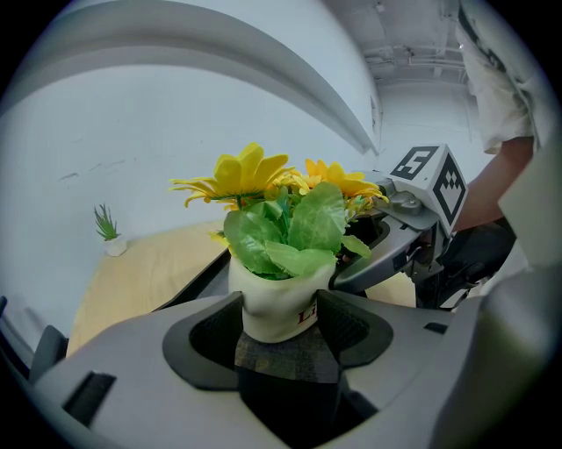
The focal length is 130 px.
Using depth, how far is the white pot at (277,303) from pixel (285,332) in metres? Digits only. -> 0.04
